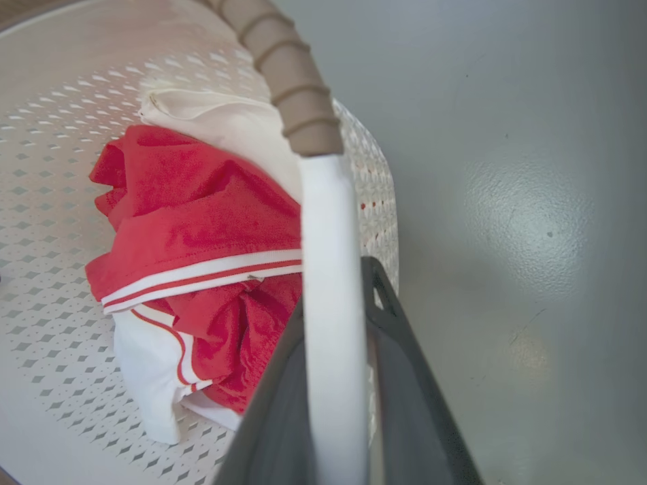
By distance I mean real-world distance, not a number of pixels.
Quick check: how far is pixel column 248, row 298 from pixel column 247, row 179? Round it. Answer in a sentence.
Measured point to point, pixel column 248, row 298 and pixel column 247, row 179 are 0.06 m apart.

Quick check: how far is pixel column 160, row 265 from pixel column 5, row 330? Round it. Answer in a sentence.
Measured point to point, pixel column 160, row 265 and pixel column 5, row 330 are 0.14 m apart.

Quick check: how far is pixel column 13, row 456 from pixel column 64, row 442? Round it. Answer in a sentence.
Measured point to point, pixel column 13, row 456 and pixel column 64, row 442 are 0.02 m apart.

